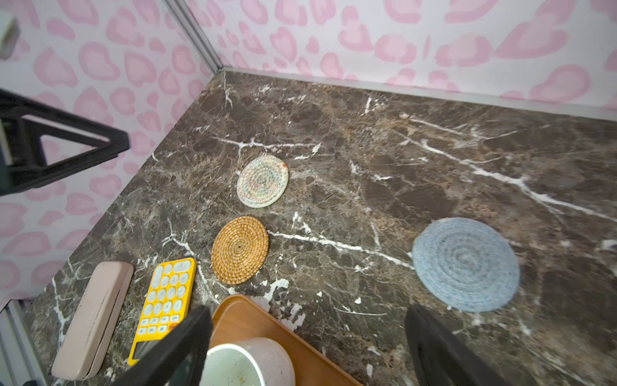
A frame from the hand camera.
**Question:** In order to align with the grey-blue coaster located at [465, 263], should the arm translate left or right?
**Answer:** right

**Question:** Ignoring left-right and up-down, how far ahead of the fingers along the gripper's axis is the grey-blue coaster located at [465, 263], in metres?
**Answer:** 0.134

